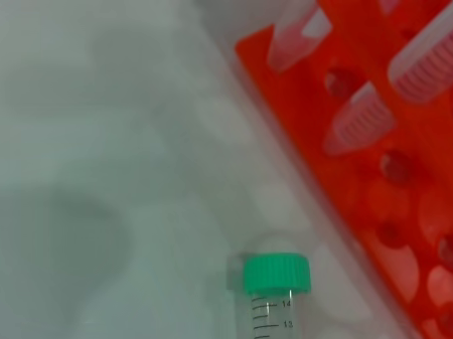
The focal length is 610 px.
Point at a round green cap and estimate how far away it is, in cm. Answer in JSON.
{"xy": [272, 274], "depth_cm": 18.4}
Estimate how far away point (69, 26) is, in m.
0.206
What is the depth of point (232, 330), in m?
0.192
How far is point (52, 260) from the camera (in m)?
0.185
